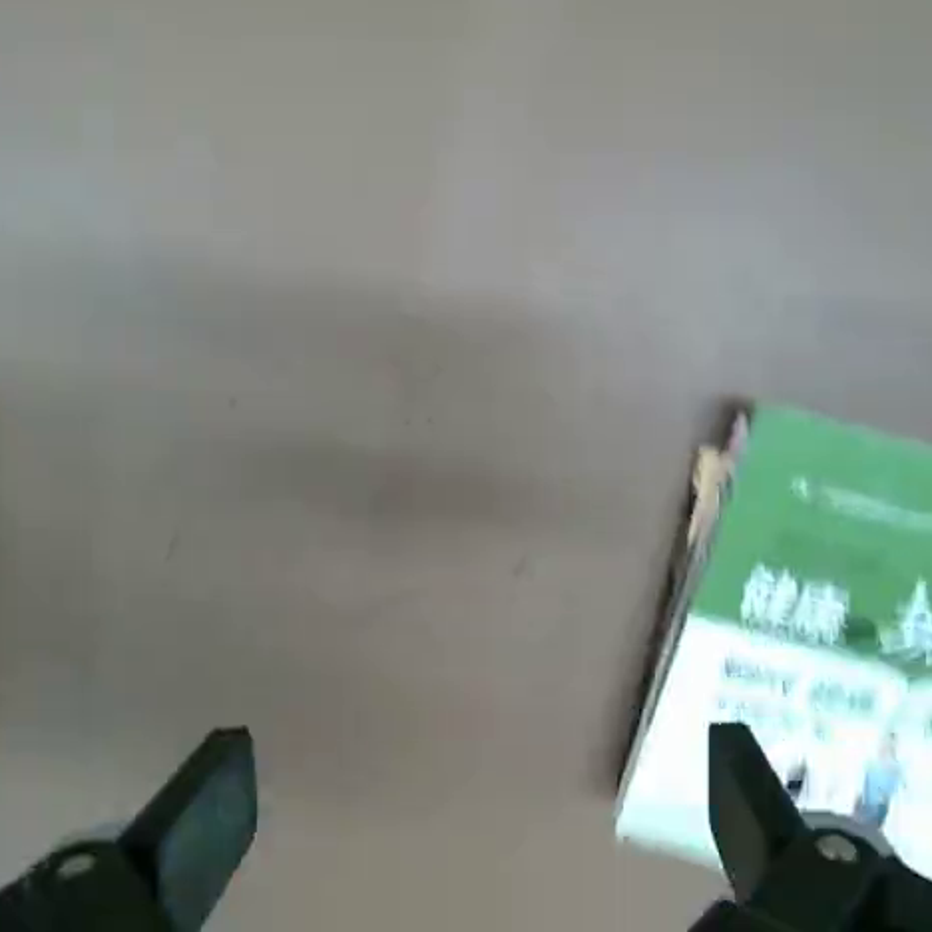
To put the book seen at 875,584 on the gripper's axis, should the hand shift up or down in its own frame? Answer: down
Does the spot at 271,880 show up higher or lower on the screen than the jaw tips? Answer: lower
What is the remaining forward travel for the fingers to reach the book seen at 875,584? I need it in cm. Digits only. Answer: 22
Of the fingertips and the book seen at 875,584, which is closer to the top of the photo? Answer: the book seen at 875,584
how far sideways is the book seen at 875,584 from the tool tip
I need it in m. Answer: right: 0.18
